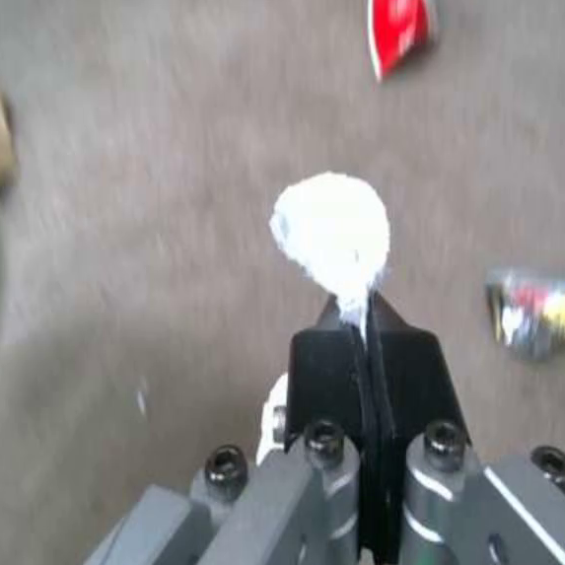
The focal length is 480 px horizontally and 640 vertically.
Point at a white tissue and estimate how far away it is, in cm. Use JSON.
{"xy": [329, 225], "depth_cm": 14.2}
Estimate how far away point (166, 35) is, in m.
0.646
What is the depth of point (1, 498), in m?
0.380
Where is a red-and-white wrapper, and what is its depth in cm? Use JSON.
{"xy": [401, 16], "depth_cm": 58.0}
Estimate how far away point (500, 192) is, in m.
0.486
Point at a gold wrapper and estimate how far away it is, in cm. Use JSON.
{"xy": [543, 314], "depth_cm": 41.5}
